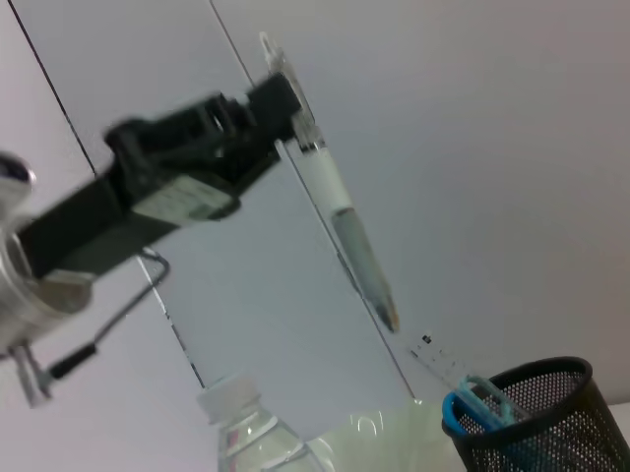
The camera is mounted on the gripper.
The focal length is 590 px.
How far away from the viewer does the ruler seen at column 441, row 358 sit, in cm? ~33.8 centimetres.
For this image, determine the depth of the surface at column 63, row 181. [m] ~0.886 metres.
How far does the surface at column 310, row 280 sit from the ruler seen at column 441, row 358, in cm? ~35.2 centimetres.
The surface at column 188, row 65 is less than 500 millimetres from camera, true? No.
